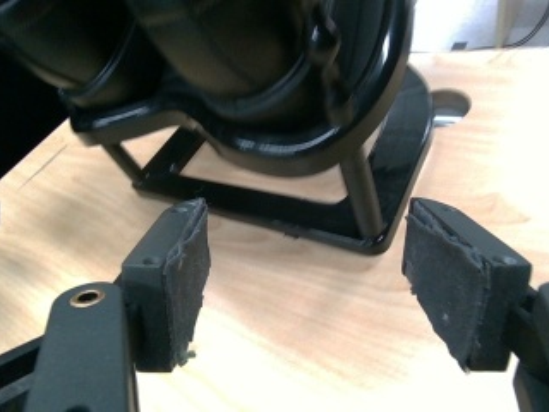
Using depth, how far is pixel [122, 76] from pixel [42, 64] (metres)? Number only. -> 0.048
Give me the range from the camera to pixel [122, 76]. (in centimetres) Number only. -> 25.4
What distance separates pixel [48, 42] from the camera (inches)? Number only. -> 9.0
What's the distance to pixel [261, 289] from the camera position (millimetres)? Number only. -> 264
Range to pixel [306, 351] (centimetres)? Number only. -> 22.5
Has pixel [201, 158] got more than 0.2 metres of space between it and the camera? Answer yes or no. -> Yes.
